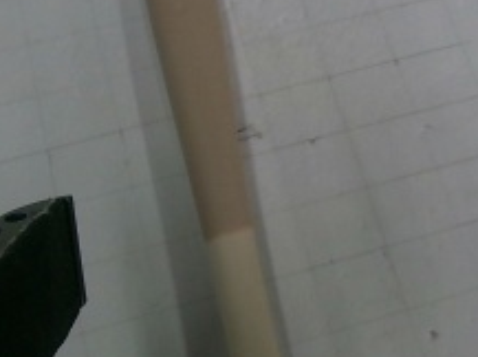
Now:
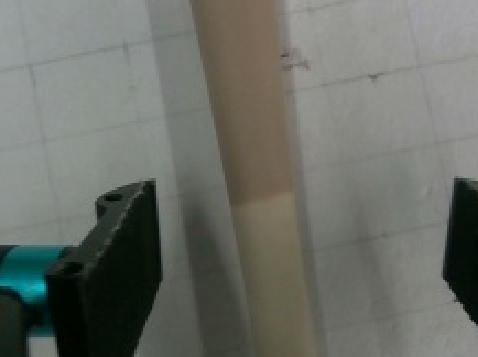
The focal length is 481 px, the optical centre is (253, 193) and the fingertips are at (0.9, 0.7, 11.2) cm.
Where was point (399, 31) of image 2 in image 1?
[329, 106]
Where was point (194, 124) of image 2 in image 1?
[176, 186]
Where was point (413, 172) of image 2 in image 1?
[349, 211]
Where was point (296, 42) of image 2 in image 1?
[251, 120]
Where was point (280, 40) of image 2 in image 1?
[238, 119]
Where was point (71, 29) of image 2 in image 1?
[79, 121]
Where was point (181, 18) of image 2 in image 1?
[162, 108]
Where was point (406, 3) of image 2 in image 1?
[332, 85]
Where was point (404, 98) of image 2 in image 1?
[337, 154]
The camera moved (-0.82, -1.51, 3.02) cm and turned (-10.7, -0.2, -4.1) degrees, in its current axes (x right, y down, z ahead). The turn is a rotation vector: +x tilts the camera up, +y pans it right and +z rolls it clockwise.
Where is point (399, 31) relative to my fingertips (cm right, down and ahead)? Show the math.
Same point in image 1: (329, 106)
Lens distortion: small
Without the rotation = (329, 106) rotated by (10.7, 0.2, 4.1) degrees = (344, 15)
Shift in x = 344 - 399 = -55 px
Pixels from centre = 344 - 253 = 91 px
Depth = (focal length * move right - pixels from centre * move ahead) / shift = (481 * (-0.82) - 91 * 3.02) / (-55) = (-394.42 - 274.82) / (-55) = -669.24 / (-55) = 12.2 cm
Right of the camera = (x - centre x) * depth / focal length = (399 - 253) * 12.2 / 481 = 3.7 cm
Down from the camera = (y - centre y) * depth / focal length = (31 - 193) * 12.2 / 481 = -4.1 cm
Offset = (right, down, depth) - fingertips = (3.7, -4.1, 12.2) - (0.9, 0.7, 11.2) = (2.8, -4.8, 1.0) cm
Between the fingers? no
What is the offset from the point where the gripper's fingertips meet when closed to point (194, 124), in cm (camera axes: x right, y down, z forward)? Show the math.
Same point in image 1: (176, 186)
Lens distortion: small
Without the rotation = (176, 186) rotated by (10.7, 0.2, 4.1) degrees = (180, 89)
Shift in y = 89 - 124 = -35 px
Pixels from centre = 89 - 193 = -104 px
Depth = (focal length * move down - pixels from centre * move ahead) / shift = (481 * (-1.51) - (-104) * 3.02) / (-35) = (-726.31 - (-314.08)) / (-35) = -412.23 / (-35) = 11.8 cm
Right of the camera = (x - centre x) * depth / focal length = (194 - 253) * 11.8 / 481 = -1.4 cm
Down from the camera = (y - centre y) * depth / focal length = (124 - 193) * 11.8 / 481 = -1.7 cm
Offset = (right, down, depth) - fingertips = (-1.4, -1.7, 11.8) - (0.9, 0.7, 11.2) = (-2.3, -2.4, 0.6) cm
Between the fingers? no
